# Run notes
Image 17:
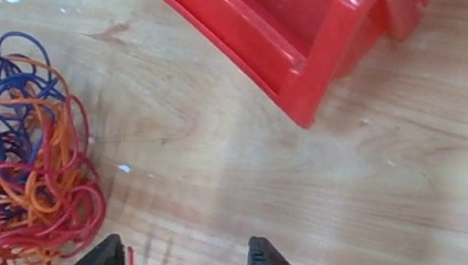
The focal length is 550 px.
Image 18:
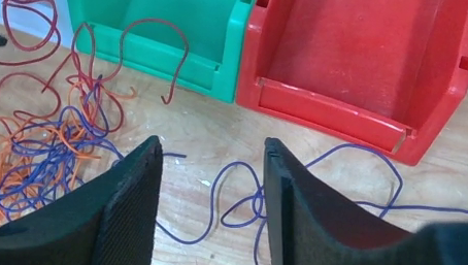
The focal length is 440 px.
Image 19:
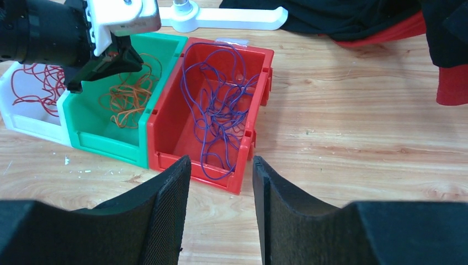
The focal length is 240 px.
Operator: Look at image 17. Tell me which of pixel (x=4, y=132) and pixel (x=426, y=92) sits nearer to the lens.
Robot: Pixel (x=426, y=92) is the nearer one.
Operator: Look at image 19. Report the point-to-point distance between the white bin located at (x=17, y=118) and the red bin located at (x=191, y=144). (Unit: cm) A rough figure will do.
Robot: They're about 26 centimeters apart.
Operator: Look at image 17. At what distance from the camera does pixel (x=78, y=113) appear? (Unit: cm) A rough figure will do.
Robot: Close to 29 centimeters.
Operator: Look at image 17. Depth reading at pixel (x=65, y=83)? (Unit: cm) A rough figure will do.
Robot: It's about 29 centimeters away.
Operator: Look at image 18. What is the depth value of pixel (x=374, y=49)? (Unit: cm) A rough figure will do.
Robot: The depth is 31 centimeters.
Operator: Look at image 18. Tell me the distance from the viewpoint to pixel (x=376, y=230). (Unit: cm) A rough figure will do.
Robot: 8 centimeters.
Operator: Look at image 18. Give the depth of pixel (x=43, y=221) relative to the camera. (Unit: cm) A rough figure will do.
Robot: Maybe 8 centimeters.
